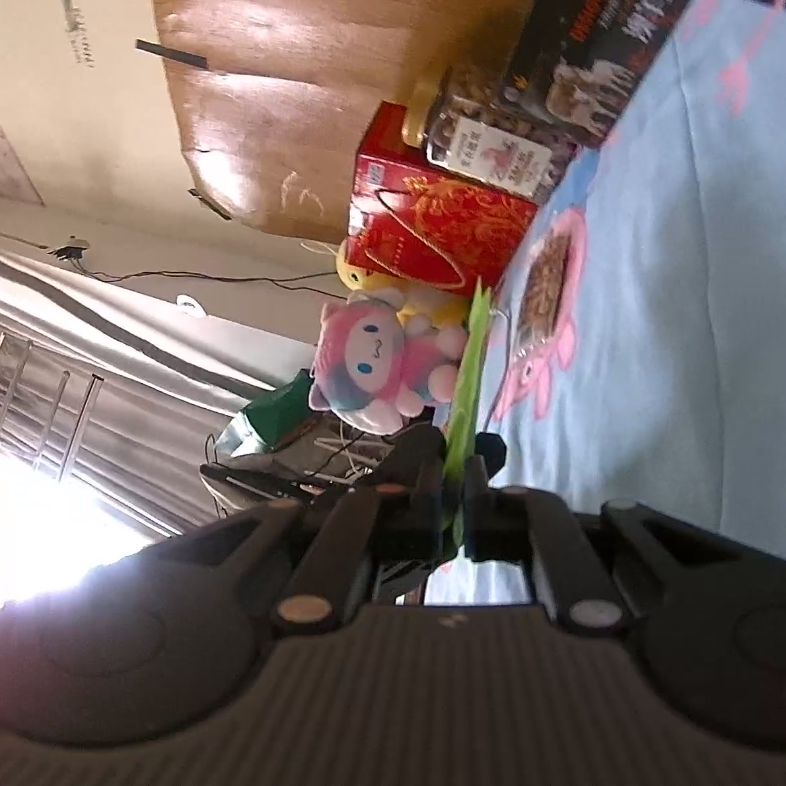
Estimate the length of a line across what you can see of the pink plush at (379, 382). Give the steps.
Actual size ≈ 18.7 cm
Edge pixels: (367, 431), (402, 295)
Size in pixels = √((402 - 367)² + (431 - 295)²) = 140 px
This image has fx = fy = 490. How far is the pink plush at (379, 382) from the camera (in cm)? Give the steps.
Distance from the camera = focal length · actual size / size in pixels = 490 · 18.7 / 140 = 65.5 cm
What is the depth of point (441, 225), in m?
0.515
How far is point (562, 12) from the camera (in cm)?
22.6
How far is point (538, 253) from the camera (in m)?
0.390
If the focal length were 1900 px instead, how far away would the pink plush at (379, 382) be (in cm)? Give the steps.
Distance from the camera = focal length · actual size / size in pixels = 1900 · 18.7 / 140 = 253.8 cm
